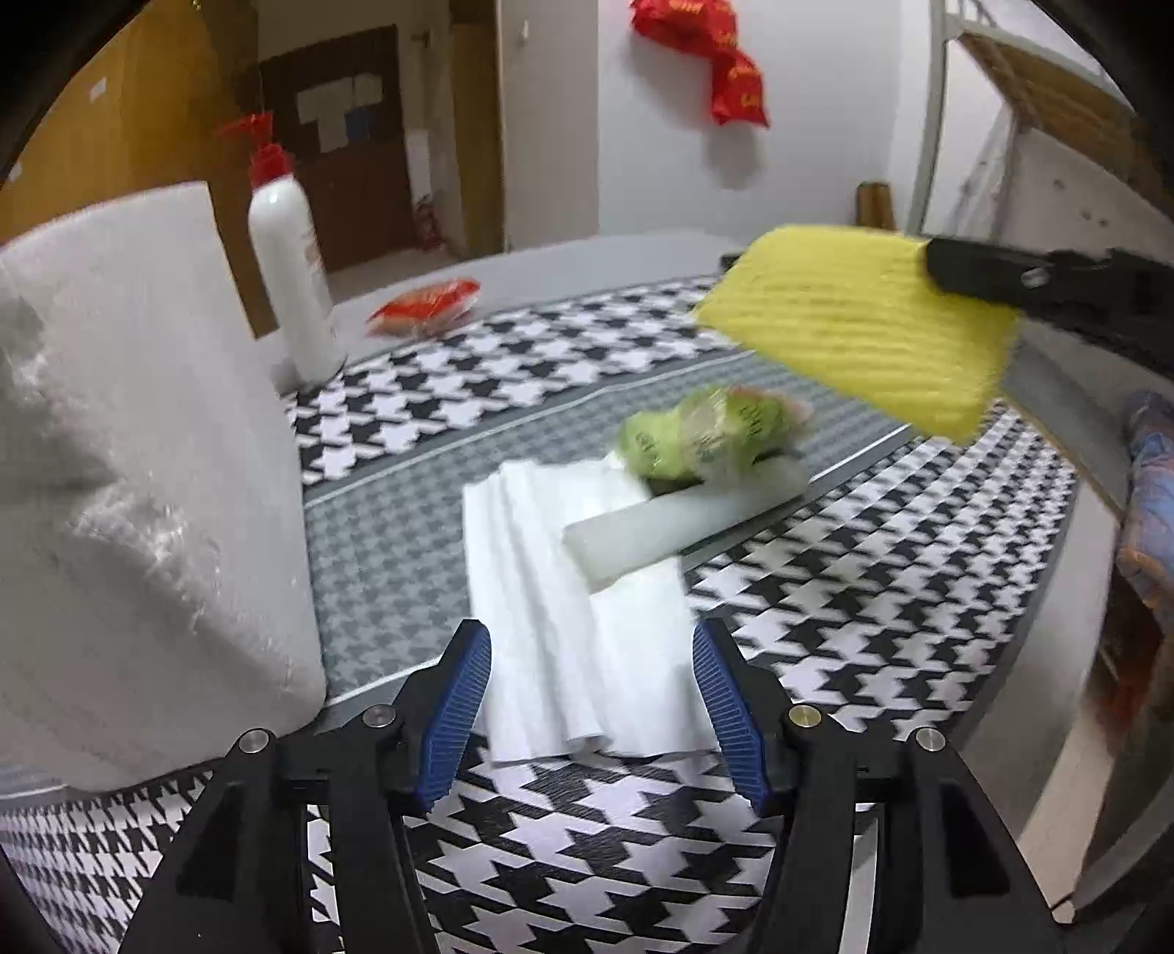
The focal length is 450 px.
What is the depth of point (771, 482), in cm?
17.8
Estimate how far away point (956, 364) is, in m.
0.088
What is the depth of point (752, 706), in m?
0.080
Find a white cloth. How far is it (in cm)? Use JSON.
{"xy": [588, 671], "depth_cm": 13.4}
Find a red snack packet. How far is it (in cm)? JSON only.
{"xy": [430, 310], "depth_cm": 28.3}
